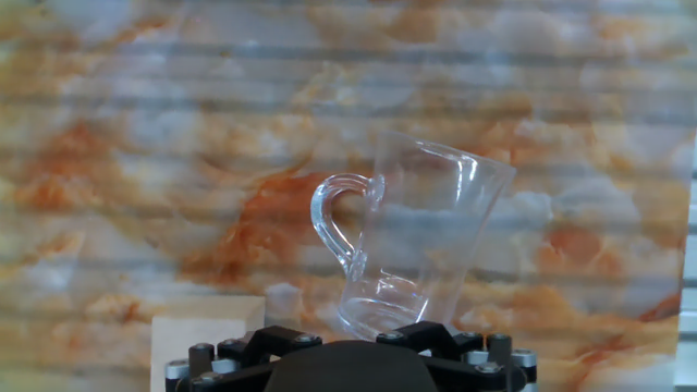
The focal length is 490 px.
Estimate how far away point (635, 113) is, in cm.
35.8
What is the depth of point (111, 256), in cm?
37.4
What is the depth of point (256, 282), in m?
0.371
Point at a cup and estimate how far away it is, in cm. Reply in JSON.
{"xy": [431, 191], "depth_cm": 36.4}
